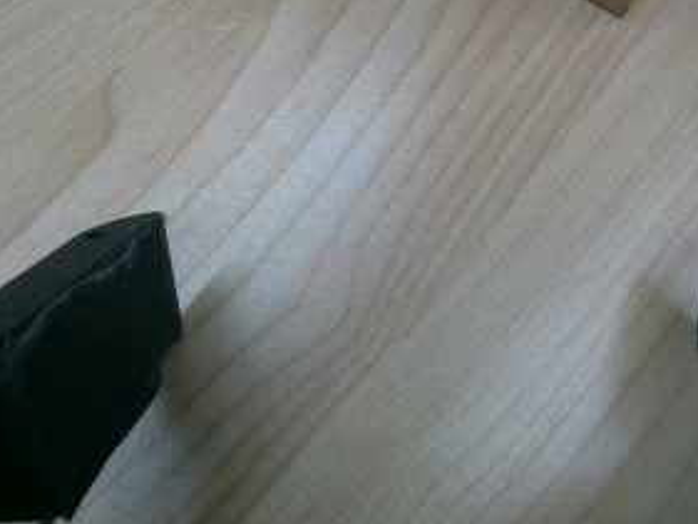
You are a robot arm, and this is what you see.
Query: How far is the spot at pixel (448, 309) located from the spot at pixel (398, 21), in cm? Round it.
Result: I'd say 7 centimeters.
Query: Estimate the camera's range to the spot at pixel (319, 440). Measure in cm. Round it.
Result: Somewhere near 9 centimeters.
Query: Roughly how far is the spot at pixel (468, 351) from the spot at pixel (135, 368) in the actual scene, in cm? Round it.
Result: Estimated: 5 centimeters.
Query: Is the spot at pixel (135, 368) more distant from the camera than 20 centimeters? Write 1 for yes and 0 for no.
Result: 0
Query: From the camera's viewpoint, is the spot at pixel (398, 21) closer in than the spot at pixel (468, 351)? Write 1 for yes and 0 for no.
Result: 0
